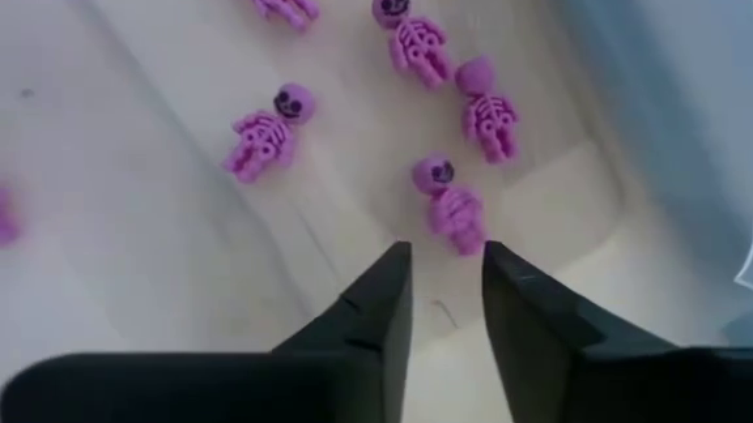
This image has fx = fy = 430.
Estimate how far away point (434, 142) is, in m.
0.146
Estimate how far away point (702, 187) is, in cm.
12.6
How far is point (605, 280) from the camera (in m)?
0.156
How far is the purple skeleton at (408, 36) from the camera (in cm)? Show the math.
True size ~ 1.6 cm
Opposite edges: (389, 45), (435, 26)
Size in pixels = sqrt((435 - 389)**2 + (45 - 26)**2) = 50 px
Distance from the camera = focal length * true size / size in pixels = 430 * 1.6 / 50 = 13.8 cm
